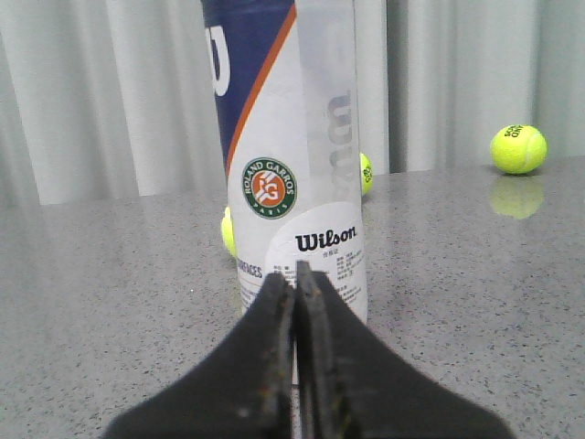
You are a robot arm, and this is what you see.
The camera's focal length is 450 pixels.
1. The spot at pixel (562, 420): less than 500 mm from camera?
Yes
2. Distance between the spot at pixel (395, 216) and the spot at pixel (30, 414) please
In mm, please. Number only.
365
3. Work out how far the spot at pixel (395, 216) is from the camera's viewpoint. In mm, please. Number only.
488
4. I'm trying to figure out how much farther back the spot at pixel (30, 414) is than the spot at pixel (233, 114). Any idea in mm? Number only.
37
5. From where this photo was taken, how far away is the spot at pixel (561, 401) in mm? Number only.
220
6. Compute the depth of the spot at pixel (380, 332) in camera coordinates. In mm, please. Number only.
288
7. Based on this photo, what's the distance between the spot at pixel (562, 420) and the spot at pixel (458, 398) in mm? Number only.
192
